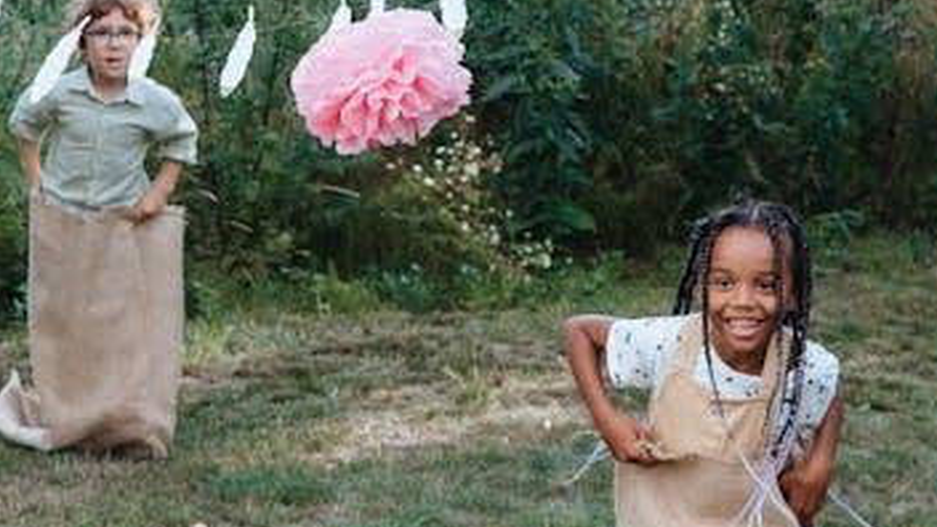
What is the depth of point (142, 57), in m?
7.777
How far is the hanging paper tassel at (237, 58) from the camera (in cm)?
766.0
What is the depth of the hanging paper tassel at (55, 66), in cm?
755.1
